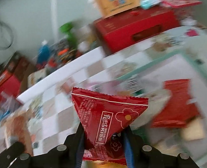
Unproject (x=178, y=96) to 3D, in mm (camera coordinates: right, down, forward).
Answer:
(133, 21, 197)

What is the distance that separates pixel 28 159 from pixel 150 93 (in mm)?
256

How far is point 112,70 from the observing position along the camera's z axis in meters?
0.361

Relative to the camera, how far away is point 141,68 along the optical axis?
29.0 cm

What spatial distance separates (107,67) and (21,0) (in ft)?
1.916

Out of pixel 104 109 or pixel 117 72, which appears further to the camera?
pixel 117 72

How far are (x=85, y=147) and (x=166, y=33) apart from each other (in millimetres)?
434

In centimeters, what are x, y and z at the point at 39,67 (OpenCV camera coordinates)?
(-32.5, -8.7, 58.6)

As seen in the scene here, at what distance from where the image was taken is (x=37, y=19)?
1.790ft

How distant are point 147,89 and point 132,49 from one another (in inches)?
6.52

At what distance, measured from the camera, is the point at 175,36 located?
34.7cm

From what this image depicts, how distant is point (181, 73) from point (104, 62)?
231 millimetres

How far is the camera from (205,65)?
0.736 ft

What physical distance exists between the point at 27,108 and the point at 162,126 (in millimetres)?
449

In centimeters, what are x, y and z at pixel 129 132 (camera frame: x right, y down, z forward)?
(2.2, 4.0, 9.7)

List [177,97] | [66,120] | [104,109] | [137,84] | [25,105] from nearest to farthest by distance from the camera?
[104,109], [177,97], [137,84], [66,120], [25,105]

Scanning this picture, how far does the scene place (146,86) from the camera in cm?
28.1

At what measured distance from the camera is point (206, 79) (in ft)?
0.667

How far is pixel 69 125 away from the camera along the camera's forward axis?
0.305 m

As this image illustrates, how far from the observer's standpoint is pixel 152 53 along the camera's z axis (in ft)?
1.118

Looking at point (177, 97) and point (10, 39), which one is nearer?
point (177, 97)

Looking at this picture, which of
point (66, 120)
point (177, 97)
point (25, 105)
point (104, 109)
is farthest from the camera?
point (25, 105)

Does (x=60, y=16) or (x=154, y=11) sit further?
(x=60, y=16)
